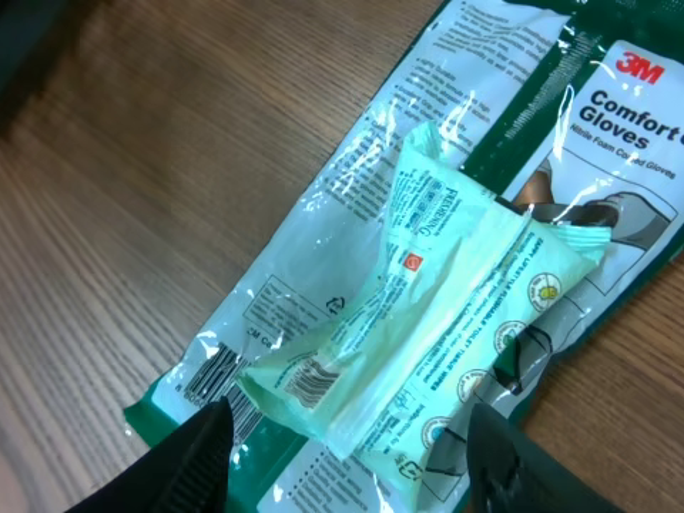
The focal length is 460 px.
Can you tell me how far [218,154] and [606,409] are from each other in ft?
0.705

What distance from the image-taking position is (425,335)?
0.152 metres

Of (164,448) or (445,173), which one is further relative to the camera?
(445,173)

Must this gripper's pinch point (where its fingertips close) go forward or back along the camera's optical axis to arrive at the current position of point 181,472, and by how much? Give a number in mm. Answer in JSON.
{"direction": "back", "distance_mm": 26}

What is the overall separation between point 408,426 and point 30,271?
25.5 centimetres

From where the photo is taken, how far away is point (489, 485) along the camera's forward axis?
0.262 ft

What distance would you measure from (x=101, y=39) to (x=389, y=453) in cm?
30.2

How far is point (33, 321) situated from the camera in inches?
10.87

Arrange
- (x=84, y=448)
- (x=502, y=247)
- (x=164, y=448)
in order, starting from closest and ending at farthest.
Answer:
(x=164, y=448) < (x=502, y=247) < (x=84, y=448)

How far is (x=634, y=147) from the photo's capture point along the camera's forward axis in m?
0.168

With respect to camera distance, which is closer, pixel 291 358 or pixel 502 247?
pixel 502 247

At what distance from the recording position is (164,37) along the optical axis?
0.913 feet

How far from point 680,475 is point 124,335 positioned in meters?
0.256

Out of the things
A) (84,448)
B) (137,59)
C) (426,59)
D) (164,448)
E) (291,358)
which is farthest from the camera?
(137,59)

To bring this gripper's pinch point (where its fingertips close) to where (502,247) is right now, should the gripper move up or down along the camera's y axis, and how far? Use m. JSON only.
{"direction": "up", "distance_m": 0.038}

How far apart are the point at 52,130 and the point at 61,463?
20.3 cm

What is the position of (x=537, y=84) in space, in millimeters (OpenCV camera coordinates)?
(80, -70, 186)

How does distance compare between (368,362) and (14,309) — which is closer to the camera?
(368,362)

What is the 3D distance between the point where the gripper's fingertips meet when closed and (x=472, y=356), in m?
0.067

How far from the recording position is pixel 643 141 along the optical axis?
0.168m

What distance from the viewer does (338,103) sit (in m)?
0.231

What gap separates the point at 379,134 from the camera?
0.204m

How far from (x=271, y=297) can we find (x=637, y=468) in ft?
0.514

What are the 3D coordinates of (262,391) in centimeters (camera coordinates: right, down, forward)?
(-2.9, 5.0, 17.2)

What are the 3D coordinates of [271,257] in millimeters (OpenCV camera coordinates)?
(-32, 0, 213)

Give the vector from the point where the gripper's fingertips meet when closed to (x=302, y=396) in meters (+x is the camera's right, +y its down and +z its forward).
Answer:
(-0.015, 0.016, 0.071)

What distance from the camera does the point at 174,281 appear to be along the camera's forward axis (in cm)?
24.5
